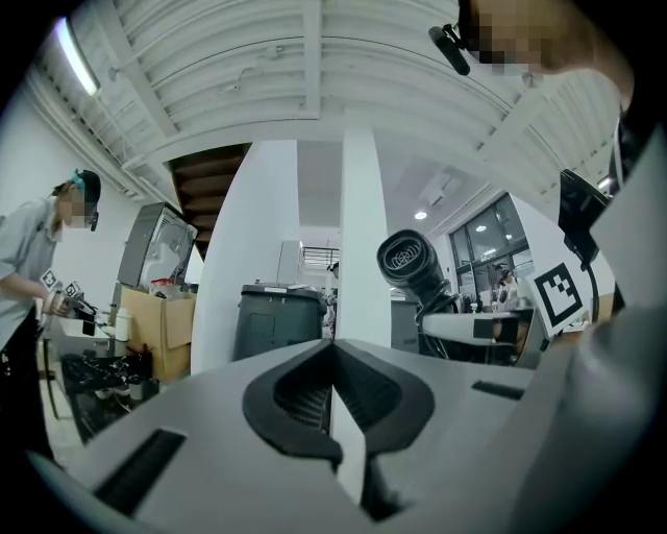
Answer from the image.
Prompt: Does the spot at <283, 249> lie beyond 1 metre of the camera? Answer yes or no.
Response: Yes.

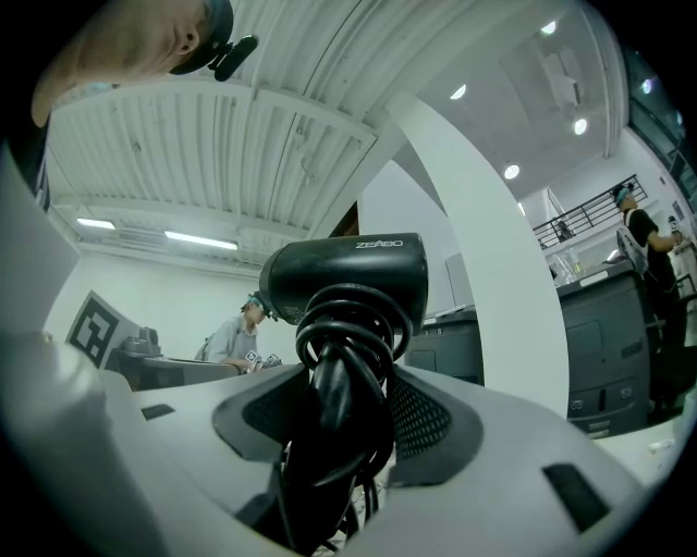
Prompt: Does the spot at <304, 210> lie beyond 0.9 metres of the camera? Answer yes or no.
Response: Yes.

